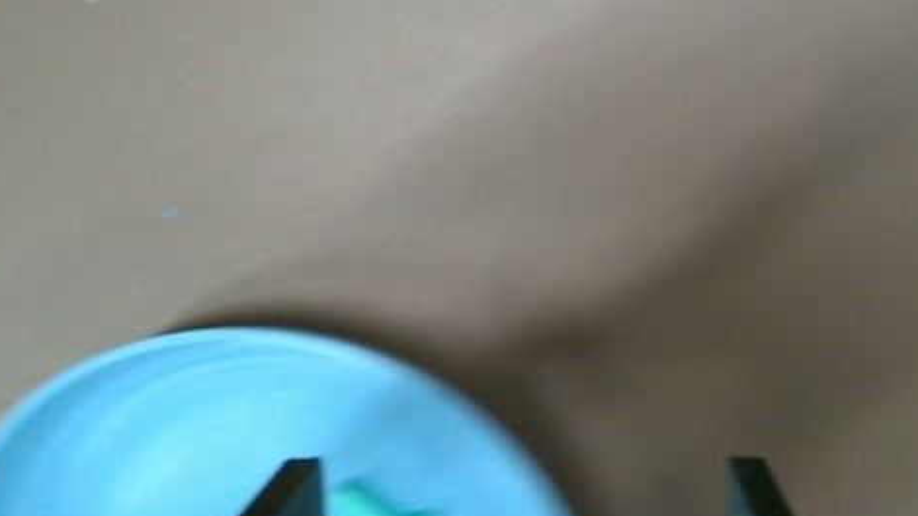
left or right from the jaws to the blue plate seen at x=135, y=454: Left
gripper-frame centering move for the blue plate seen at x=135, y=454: Left 12.5 cm, down 2.4 cm
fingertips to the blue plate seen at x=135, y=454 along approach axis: 6.6 cm
